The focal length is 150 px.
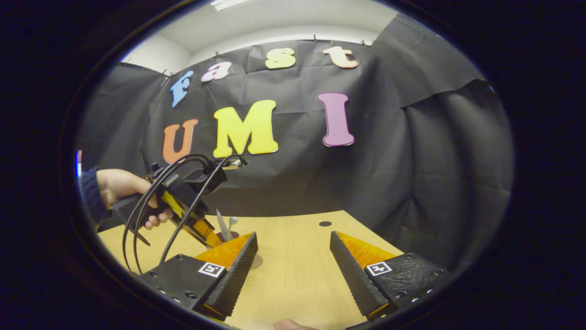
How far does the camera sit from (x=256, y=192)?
0.70 meters

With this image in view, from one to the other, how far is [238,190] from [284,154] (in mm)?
314

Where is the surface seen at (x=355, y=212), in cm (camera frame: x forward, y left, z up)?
(70.1, -32.3, -26.2)

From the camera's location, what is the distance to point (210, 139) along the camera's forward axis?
27.89 inches

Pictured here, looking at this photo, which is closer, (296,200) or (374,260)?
(374,260)

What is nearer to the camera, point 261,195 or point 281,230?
point 281,230

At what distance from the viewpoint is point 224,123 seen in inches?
27.58

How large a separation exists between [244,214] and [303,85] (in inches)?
33.48

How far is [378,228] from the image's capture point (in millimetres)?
681

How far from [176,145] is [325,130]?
0.91m

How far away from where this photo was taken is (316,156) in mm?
670

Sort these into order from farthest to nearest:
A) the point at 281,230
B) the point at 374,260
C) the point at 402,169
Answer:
the point at 402,169, the point at 281,230, the point at 374,260

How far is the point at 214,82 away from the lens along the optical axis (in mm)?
709

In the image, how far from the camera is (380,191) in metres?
0.67

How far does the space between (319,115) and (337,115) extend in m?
0.09

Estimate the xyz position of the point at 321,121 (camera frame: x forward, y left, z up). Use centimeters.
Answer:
(64.7, -12.6, 25.3)

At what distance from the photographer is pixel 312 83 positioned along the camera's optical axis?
67.7 cm

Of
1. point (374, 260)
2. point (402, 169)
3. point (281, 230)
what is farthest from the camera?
point (402, 169)

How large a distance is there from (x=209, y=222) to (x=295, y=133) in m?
0.67

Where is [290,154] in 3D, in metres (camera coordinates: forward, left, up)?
(0.673, 0.020, 0.074)

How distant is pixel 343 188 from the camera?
0.70 m

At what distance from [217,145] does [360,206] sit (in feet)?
2.78

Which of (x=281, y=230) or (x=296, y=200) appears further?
(x=296, y=200)
